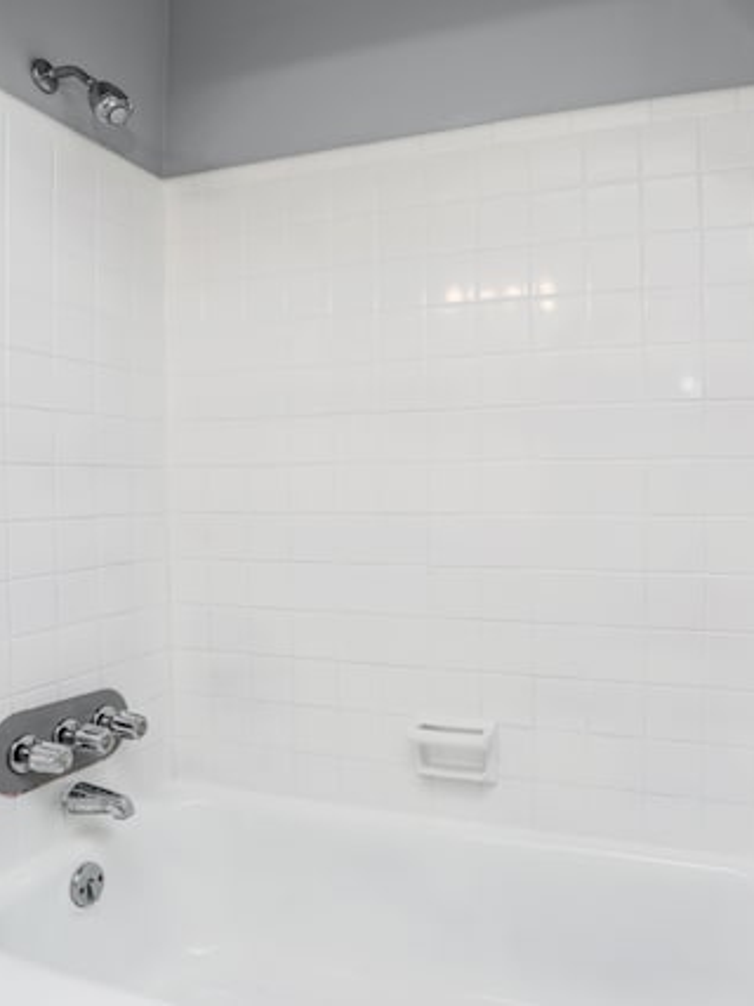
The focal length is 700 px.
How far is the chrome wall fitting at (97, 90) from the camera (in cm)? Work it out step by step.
Edge pixels: (29, 63), (131, 114)
Physical size ≈ 25.4 cm
Apparent size = sqrt((131 - 29)^2 + (114 - 63)^2) = 114 px
Distance = focal length * physical size / apparent size = 700 * 25.4 / 114 = 156.0 cm
